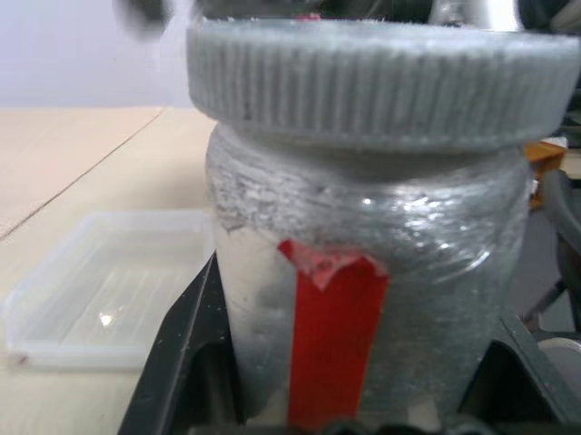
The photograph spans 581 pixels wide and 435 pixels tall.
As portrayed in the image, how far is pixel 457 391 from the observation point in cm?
6.2

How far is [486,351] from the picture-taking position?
62mm

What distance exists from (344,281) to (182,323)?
0.029 meters

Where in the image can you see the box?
[109,281]

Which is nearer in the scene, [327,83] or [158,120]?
[327,83]

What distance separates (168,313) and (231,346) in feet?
0.044

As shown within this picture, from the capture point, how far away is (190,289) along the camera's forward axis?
0.070m

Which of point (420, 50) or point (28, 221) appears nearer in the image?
point (420, 50)

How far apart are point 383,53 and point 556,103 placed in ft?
0.094

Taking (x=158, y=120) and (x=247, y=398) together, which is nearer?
(x=247, y=398)

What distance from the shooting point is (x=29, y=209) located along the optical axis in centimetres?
34.7

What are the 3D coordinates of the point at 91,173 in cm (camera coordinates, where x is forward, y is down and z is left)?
(41.8, -5.4, 23.4)

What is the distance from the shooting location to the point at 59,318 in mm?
222

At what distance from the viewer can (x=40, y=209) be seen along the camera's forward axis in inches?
13.57

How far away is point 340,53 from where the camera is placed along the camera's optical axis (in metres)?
0.047

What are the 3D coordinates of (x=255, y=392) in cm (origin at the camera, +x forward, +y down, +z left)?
(6.2, 3.0, 0.6)

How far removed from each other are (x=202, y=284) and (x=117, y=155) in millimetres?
460

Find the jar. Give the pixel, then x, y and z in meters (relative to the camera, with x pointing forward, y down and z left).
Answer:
(363, 271), at (0.056, 0.008, -0.011)

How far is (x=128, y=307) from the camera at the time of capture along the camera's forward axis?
0.232 m
